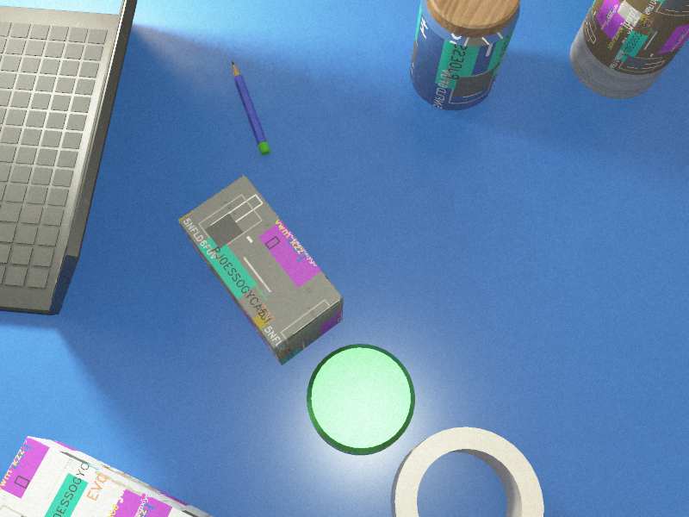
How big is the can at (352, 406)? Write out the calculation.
Physical span ≈ 8.5 cm
Edges: (322, 437), (399, 360)
Span in pixels = sqrt((399 - 322)^2 + (437 - 360)^2) = 109 px
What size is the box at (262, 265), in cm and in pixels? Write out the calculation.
Physical span ≈ 14.2 cm
Edges: (211, 197), (317, 338)
Span in pixels = sqrt((317 - 211)^2 + (338 - 197)^2) = 176 px
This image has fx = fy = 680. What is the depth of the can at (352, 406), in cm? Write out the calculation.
Depth = focal length * physical span / span in pixels = 680 * 8.5 / 109 = 53.0 cm
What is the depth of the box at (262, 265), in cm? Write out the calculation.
Depth = focal length * physical span / span in pixels = 680 * 14.2 / 176 = 54.9 cm
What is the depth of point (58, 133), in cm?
62.5
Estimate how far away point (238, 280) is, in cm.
51.7
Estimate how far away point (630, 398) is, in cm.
56.1
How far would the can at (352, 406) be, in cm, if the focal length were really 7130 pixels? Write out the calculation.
Depth = focal length * physical span / span in pixels = 7130 * 8.5 / 109 = 556.0 cm
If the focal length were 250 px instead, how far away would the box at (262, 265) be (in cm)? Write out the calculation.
Depth = focal length * physical span / span in pixels = 250 * 14.2 / 176 = 20.2 cm
